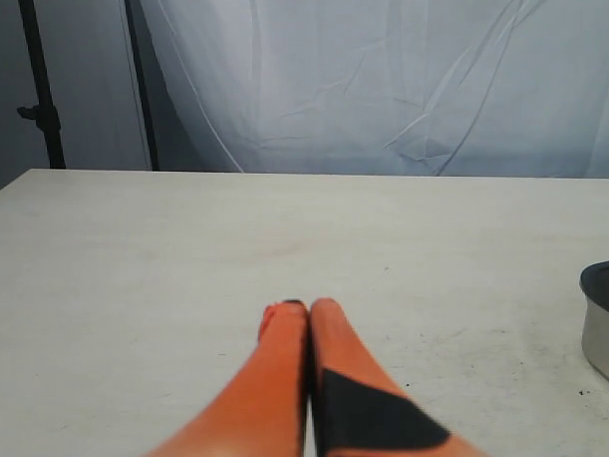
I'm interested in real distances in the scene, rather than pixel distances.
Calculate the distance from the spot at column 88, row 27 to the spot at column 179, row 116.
24.4 cm
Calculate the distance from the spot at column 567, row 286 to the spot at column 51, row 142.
66.9 cm
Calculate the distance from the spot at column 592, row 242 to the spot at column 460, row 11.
32.5 cm
